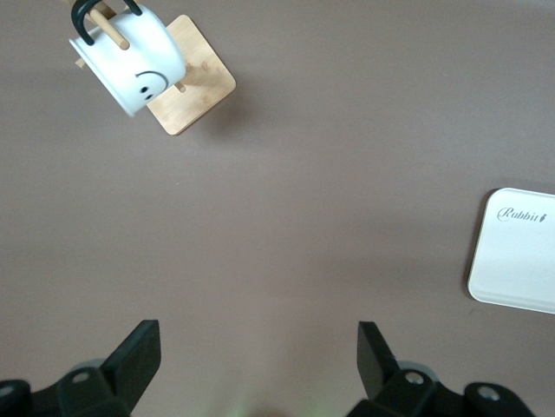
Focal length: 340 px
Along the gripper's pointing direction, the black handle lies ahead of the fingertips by 17.4 centimeters.
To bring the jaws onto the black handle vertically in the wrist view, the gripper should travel 23.1 centimeters up.
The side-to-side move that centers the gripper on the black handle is 18.1 centimeters to the left.
